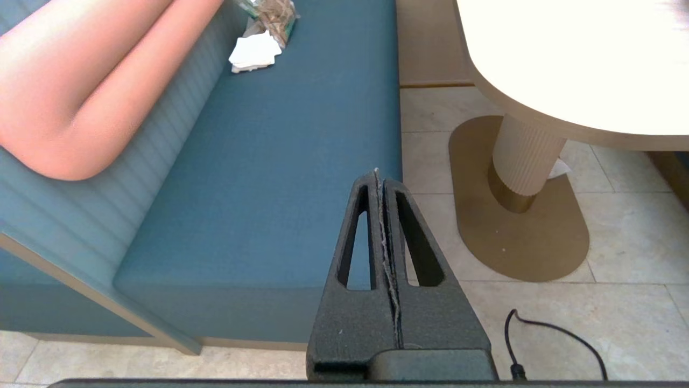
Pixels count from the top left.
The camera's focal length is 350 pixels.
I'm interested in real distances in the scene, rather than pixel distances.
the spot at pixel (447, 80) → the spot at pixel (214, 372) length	57.8 inches
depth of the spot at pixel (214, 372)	37.6 inches
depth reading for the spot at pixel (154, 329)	31.0 inches
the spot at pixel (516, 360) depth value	34.1 inches
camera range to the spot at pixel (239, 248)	24.8 inches
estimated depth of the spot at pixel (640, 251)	39.9 inches
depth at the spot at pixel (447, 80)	62.9 inches
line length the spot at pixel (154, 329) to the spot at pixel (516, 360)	34.4 inches
